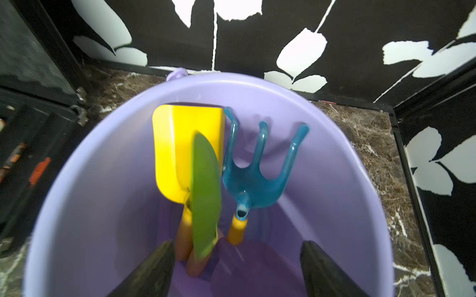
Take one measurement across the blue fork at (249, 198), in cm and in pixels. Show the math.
Physical size ≈ 13.5 cm
Edges: (240, 243), (266, 122)
Apparent size = √((266 − 240)² + (243 − 122)²) = 124 px
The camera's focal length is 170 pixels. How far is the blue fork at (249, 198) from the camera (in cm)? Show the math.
Depth = focal length × physical size ÷ apparent size = 170 × 13.5 ÷ 124 = 18.5 cm
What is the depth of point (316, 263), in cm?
7.7
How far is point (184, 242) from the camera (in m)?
0.192
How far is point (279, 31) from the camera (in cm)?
28.4
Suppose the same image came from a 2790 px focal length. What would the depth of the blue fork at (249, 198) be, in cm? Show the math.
Depth = focal length × physical size ÷ apparent size = 2790 × 13.5 ÷ 124 = 303.8 cm
